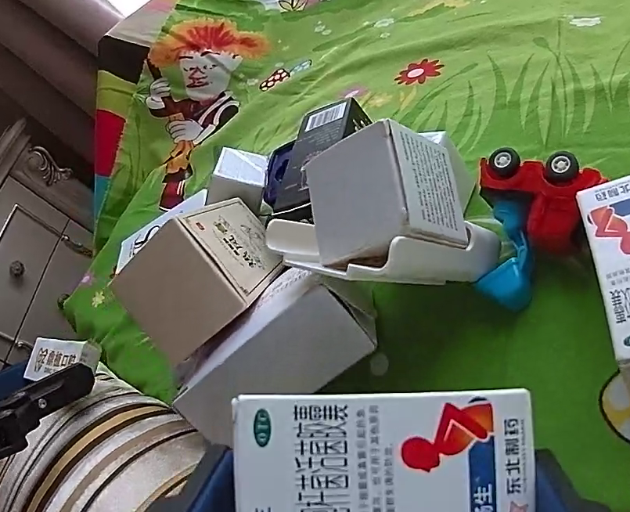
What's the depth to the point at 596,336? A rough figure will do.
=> 0.16 metres
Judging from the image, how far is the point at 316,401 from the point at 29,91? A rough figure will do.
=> 0.82 metres
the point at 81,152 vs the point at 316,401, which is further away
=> The point at 81,152
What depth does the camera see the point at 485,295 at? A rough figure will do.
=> 0.18 metres
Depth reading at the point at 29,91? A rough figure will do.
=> 0.67 metres
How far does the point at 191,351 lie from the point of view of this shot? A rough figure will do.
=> 0.21 metres
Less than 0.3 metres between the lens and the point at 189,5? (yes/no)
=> No
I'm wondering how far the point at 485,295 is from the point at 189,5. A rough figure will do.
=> 0.51 metres
